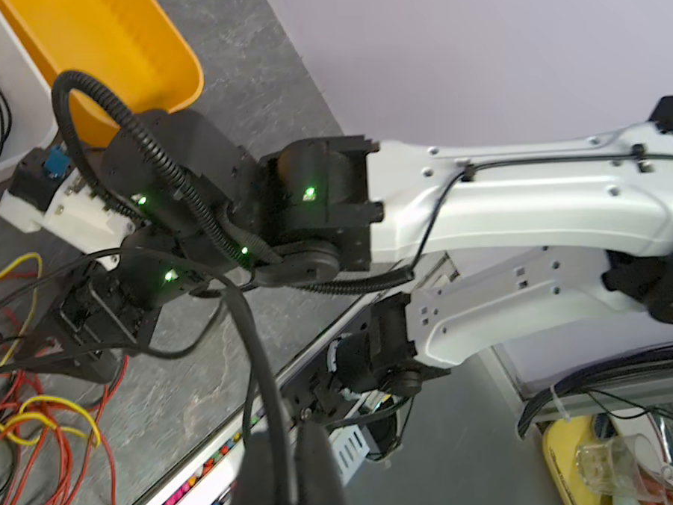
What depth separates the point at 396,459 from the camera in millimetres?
651

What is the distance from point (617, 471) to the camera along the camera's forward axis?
88.7 cm

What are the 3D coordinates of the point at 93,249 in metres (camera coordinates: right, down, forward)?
(-0.179, -0.002, 0.356)

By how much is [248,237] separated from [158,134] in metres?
0.078

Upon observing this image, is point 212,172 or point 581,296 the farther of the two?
point 581,296

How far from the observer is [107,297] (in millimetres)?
338

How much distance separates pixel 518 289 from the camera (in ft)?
1.418

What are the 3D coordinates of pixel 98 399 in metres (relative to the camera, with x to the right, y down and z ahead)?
(-0.208, 0.118, 0.439)

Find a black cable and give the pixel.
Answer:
[260,365]

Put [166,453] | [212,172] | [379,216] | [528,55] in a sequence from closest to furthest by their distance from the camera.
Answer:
1. [212,172]
2. [379,216]
3. [166,453]
4. [528,55]

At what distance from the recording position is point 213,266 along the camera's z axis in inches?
13.20

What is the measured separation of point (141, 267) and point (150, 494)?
21.6cm

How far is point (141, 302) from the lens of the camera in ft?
1.177

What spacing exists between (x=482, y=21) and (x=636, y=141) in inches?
17.55

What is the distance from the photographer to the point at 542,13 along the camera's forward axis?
2.173ft

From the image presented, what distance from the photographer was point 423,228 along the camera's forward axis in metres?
0.311

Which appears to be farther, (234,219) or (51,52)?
(51,52)

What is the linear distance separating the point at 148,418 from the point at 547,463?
63.7cm
